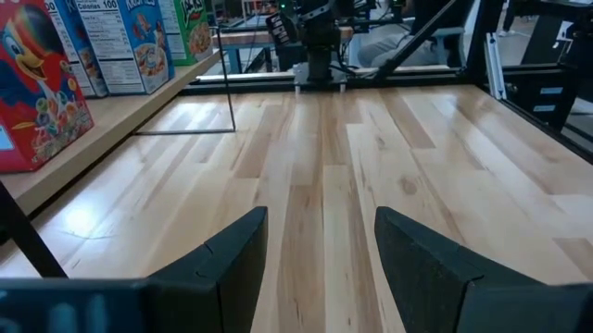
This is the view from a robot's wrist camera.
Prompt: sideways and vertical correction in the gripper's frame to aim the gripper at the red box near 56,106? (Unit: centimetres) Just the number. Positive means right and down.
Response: -17.0, -2.7

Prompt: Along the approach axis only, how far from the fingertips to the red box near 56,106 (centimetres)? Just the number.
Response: 10.1

